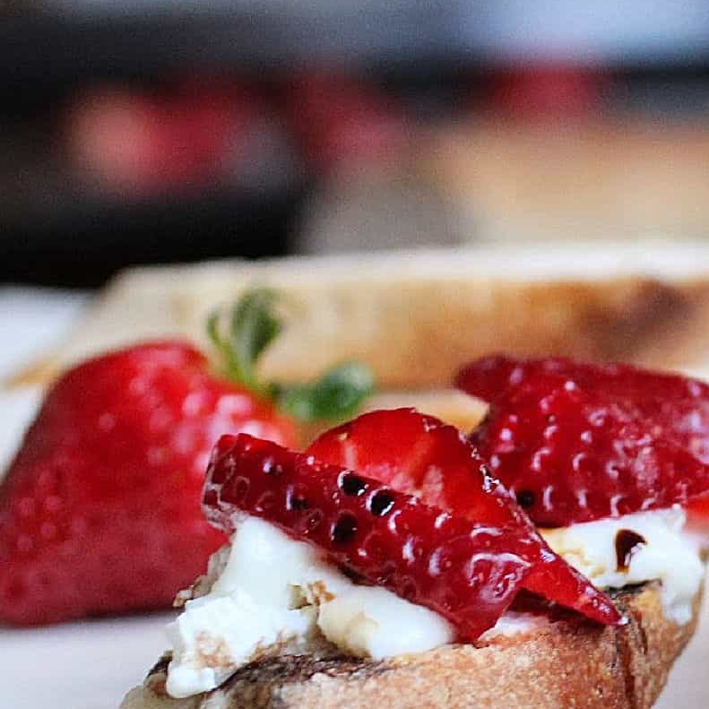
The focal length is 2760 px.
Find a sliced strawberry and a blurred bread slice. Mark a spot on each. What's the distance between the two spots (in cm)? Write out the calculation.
Sliced strawberry: pixel (384, 532), depth ≈ 23.3 cm
Blurred bread slice: pixel (459, 307), depth ≈ 38.9 cm
Gap in the image plane ≈ 2.8 cm
Depth gap = 38.9 - 23.3 = 15.6 cm
Straight-line distance = √(gap in the image plane² + depth gap²) = √(2.8² + 15.6²) = 15.8 cm
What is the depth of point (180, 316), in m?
0.393
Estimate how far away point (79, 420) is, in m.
0.292
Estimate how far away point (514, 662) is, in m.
0.236
